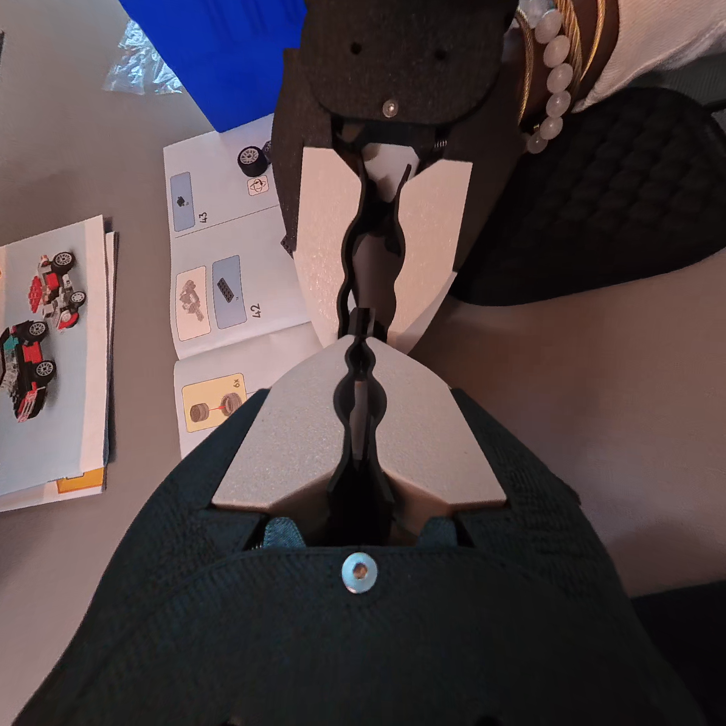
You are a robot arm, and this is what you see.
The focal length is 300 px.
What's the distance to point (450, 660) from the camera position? 41mm
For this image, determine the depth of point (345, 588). 48mm
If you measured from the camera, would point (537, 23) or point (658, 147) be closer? point (537, 23)
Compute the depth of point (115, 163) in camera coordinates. 264mm
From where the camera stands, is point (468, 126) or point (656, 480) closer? point (468, 126)
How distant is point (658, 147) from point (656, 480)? 187mm
